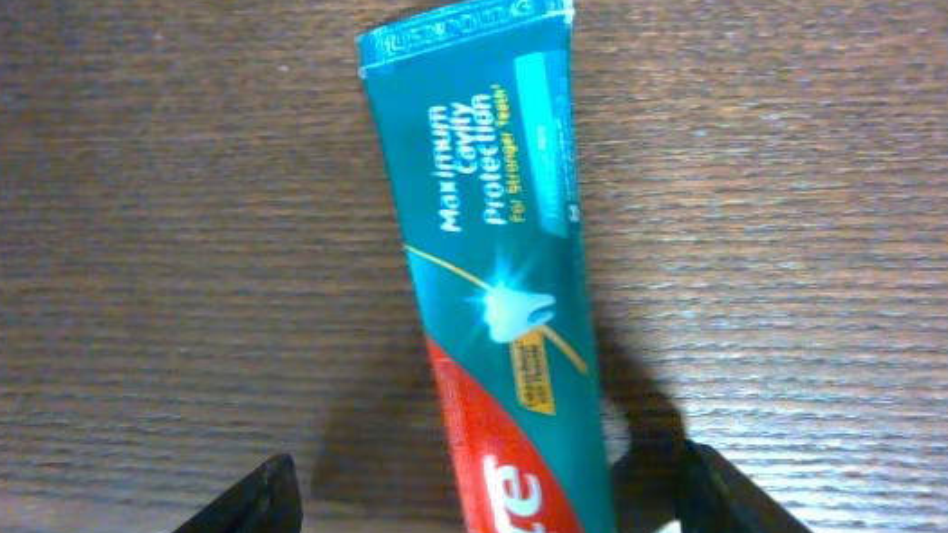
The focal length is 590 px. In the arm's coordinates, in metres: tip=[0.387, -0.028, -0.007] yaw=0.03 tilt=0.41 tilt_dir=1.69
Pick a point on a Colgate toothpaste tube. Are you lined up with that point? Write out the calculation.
Colgate toothpaste tube: at (463, 65)
Spot straight below the gripper: (463, 487)
Gap right in the picture ≈ 0.000 m
Gap up in the picture ≈ 0.067 m
Picture right, in the arm's axes = (cos(yaw), sin(yaw)) = (cos(0.03), sin(0.03)) = (1.000, 0.030)
Picture up, in the arm's axes = (-sin(yaw), cos(yaw)) = (-0.030, 1.000)
Move = gap right · picture right + gap up · picture up = 0.000 · (1.000, 0.030) + 0.067 · (-0.030, 1.000) = (-0.002, 0.067) m
Target = tip + move = (0.387, -0.028) + (-0.002, 0.067) = (0.385, 0.039) m
Length of the move = √((-0.002)² + 0.067²) = 0.067 m
Lined up (within 0.02 m)? 0.067 ≥ 0.02, so no
